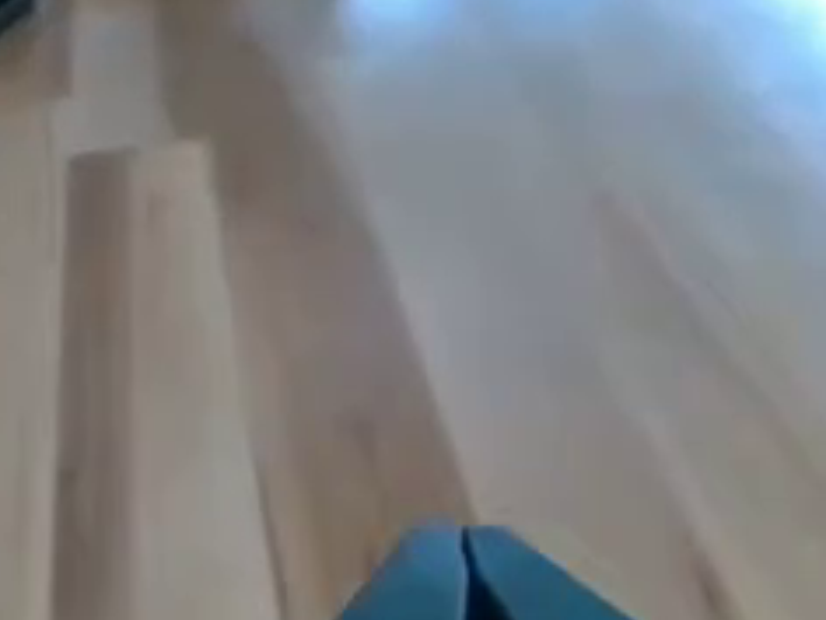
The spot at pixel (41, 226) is 0 millimetres above the table.
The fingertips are 95 millimetres off the table.
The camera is 180 millimetres above the table.
